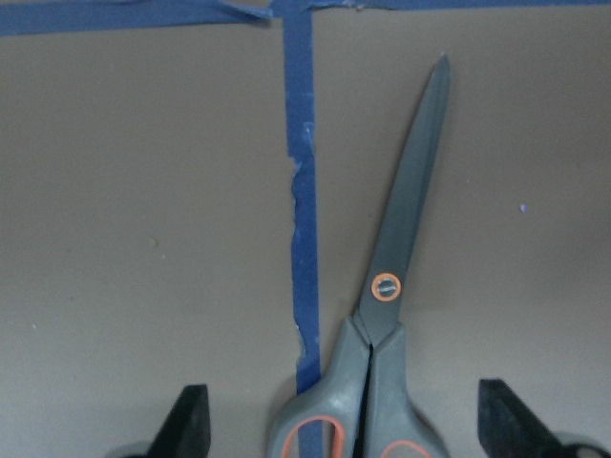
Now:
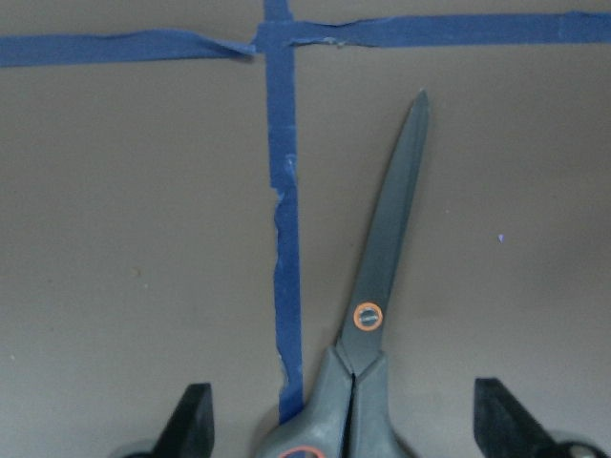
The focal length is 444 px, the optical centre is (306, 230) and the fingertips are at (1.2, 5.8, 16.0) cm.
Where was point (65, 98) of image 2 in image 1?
[81, 66]
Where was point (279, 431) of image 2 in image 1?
[296, 401]
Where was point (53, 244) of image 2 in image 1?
[71, 213]
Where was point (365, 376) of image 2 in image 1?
[382, 347]
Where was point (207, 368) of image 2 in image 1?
[224, 338]
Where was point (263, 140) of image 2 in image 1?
[281, 108]
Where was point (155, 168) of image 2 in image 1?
[171, 137]
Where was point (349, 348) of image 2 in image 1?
[367, 318]
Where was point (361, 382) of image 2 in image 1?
[378, 352]
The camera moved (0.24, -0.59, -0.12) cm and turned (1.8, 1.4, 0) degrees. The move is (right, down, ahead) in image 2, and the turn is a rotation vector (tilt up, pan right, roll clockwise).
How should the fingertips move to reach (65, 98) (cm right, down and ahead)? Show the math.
Same point in image 1: (81, 66)
Lens distortion: small
Without the rotation = (81, 66) rotated by (-1.8, -1.4, 0) degrees = (70, 80)
Parallax in y = 80 − 98 = -18 px
Pixels from centre = 80 − 230 = -150 px
Depth = (focal length × move down − pixels from centre × move ahead) / parallax = (444 × (-0.59) − (-150) × (-0.12)) / (-18) = (-261.96 − 18) / (-18) = -279.96 / (-18) = 15.6 cm
Right of the camera = (x − centre x) × depth / focal length = (65 − 306) × 15.6 / 444 = -8.5 cm
Down from the camera = (y − centre y) × depth / focal length = (98 − 230) × 15.6 / 444 = -4.6 cm
From the fingertips = (right, down, depth) − fingertips = (-8.5, -4.6, 15.6) − (1.2, 5.8, 16.0) = (-9.7, -10.4, -0.4) cm
Is that point where the fingertips would close? no
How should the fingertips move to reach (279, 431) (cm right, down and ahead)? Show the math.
Same point in image 1: (296, 401)
Lens distortion: small
Without the rotation = (296, 401) rotated by (-1.8, -1.4, 0) degrees = (285, 417)
Parallax in y = 417 − 431 = -14 px
Pixels from centre = 417 − 230 = 187 px
Depth = (focal length × move down − pixels from centre × move ahead) / parallax = (444 × (-0.59) − 187 × (-0.12)) / (-14) = (-261.96 − (-22.44)) / (-14) = -239.52 / (-14) = 17.1 cm
Right of the camera = (x − centre x) × depth / focal length = (279 − 306) × 17.1 / 444 = -1.0 cm
Down from the camera = (y − centre y) × depth / focal length = (431 − 230) × 17.1 / 444 = 7.7 cm
From the fingertips = (right, down, depth) − fingertips = (-1.0, 7.7, 17.1) − (1.2, 5.8, 16.0) = (-2.2, 1.9, 1.1) cm
Is that point where the fingertips would close? no
